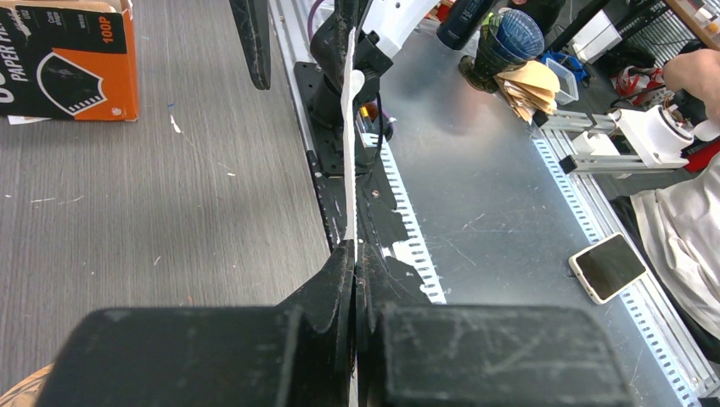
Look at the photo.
How much further from the camera does point (624, 76) appear to be than point (718, 176)? 224.9 cm.
Give the depth of point (138, 237) relative to the camera. 35.0 cm.
Distance from point (572, 213) to point (580, 203)? 3.7 cm.
Between point (572, 213) and point (612, 191), which is nearer the lens? Point (572, 213).
